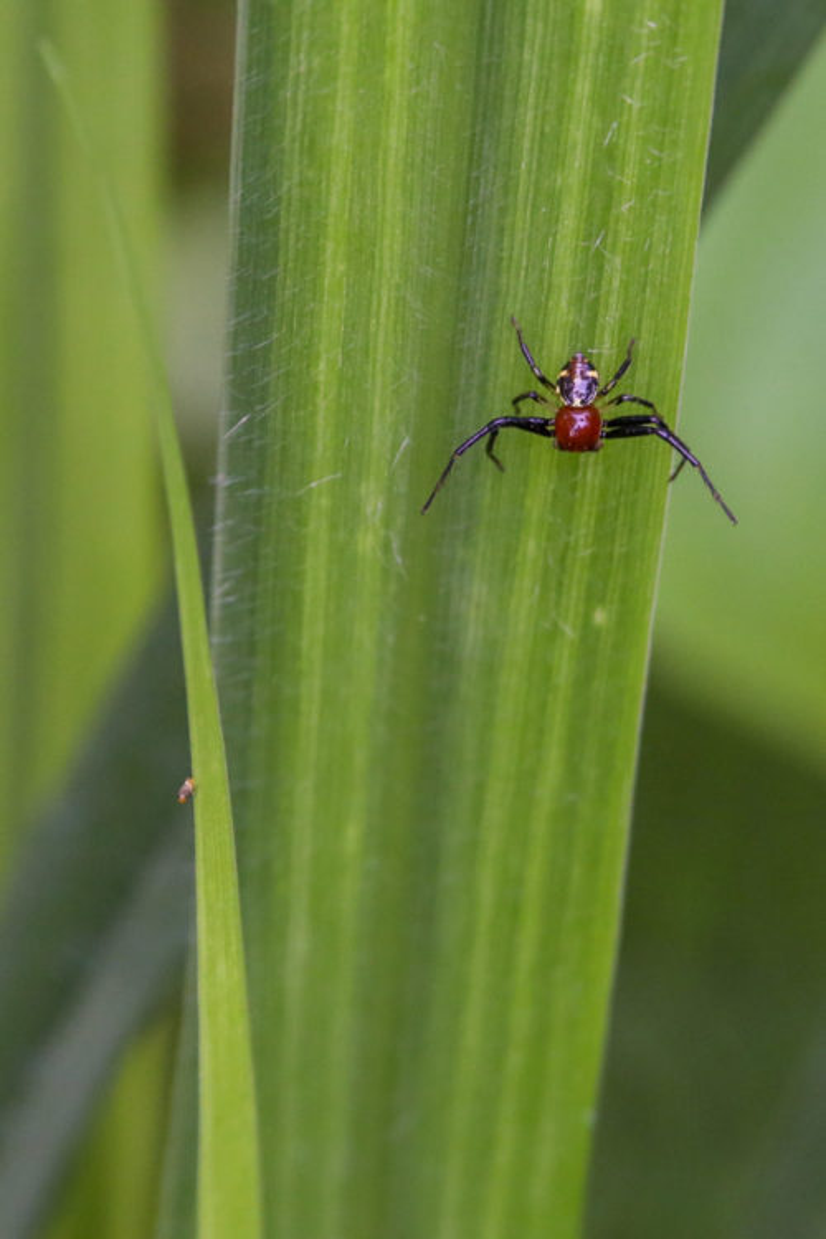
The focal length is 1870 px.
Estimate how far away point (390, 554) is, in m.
0.094
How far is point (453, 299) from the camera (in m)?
0.092
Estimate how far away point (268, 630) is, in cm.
9.4
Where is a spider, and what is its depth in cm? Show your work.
Position in the image: (580, 418)
Edge pixels: (471, 435), (686, 445)
Apparent size = sqrt((686 - 471)^2 + (445 - 435)^2) = 215 px
True size: about 1.1 cm
Distance from the camera = focal length * true size / apparent size = 1870 * 1.1 / 215 = 9.6 cm
